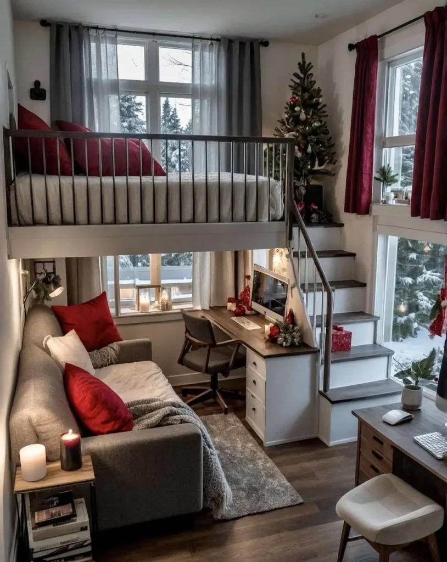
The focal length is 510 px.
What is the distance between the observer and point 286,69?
487 cm

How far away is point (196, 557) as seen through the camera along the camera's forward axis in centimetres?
259

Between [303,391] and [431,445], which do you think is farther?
[303,391]

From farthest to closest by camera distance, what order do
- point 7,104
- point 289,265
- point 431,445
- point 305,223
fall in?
point 305,223 > point 289,265 > point 7,104 > point 431,445

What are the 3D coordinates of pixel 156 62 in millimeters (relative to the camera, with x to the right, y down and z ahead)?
(-593, -1945, 4551)

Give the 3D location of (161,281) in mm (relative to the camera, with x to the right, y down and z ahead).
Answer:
(-591, 3, 4898)

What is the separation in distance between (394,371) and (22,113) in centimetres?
341

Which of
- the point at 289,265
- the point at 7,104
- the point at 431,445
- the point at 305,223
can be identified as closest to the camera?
the point at 431,445

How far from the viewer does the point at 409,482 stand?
110 inches

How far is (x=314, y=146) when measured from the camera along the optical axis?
4.32 meters

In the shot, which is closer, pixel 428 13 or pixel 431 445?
pixel 431 445

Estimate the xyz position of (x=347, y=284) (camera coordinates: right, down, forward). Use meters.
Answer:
(1.03, 0.03, 4.27)

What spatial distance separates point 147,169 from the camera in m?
3.61

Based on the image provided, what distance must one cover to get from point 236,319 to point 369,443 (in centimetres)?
193

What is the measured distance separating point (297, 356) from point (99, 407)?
156 cm

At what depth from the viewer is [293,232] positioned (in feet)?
14.4

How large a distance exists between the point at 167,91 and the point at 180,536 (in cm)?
361

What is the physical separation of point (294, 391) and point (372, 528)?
5.20 ft

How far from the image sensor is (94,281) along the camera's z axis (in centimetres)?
443

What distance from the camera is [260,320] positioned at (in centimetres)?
453

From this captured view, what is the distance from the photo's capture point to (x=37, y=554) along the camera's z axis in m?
2.22

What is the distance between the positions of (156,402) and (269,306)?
67.5 inches

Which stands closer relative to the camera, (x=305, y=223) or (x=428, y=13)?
(x=428, y=13)
